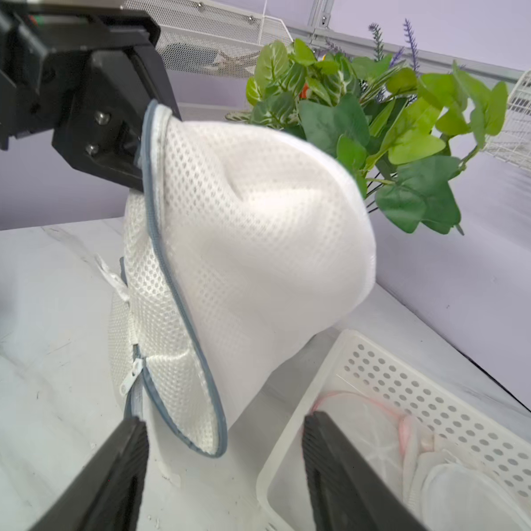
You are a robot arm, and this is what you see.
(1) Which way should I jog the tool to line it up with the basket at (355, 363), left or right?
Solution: Right for the basket at (355, 363).
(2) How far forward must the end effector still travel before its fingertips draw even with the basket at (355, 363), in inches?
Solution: Close to 10.4 inches.
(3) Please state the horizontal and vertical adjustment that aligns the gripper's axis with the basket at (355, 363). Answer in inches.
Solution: It's 7.5 inches to the right and 9.2 inches down in the gripper's frame.
